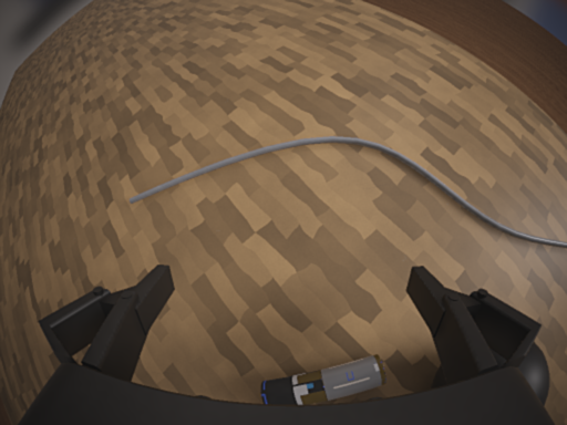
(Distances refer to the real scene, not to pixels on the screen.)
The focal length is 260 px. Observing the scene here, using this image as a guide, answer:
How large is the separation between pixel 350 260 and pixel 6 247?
414 millimetres

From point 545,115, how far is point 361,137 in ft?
0.761

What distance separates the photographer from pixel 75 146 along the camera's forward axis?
0.237 m

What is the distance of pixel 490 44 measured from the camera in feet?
4.860

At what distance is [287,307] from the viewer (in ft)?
0.479

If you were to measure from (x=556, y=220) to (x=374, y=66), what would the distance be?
0.704 ft

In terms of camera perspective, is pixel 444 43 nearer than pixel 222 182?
No

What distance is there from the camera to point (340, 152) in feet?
0.587

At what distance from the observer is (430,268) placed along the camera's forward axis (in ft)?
0.463

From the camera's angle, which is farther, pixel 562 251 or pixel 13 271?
pixel 13 271

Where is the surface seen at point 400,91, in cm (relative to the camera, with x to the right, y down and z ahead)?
(10.1, -10.5, 19.5)

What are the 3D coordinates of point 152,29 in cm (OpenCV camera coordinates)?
(-21.7, -30.4, 32.2)

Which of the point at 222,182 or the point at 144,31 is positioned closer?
the point at 222,182

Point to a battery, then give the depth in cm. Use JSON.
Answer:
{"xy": [326, 383], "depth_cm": 11.1}

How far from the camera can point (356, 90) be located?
0.657ft

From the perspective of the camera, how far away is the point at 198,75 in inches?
9.38

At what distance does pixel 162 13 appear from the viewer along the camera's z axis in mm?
346

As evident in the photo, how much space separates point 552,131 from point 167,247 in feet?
1.238
